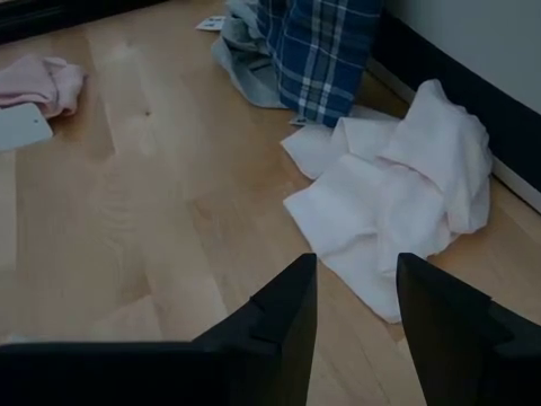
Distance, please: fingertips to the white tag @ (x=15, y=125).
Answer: 388 millimeters in a straight line.
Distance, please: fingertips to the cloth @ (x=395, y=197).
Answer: 135 millimeters in a straight line.
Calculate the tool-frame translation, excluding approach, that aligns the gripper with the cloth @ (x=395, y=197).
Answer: Shift 36 millimeters right and 23 millimeters down.
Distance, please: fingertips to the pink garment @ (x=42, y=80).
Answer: 420 millimeters in a straight line.
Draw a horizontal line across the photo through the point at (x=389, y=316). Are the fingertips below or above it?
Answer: The fingertips appear above the point at (x=389, y=316) in the photo.
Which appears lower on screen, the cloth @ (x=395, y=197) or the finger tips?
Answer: The finger tips are lower in the camera image.
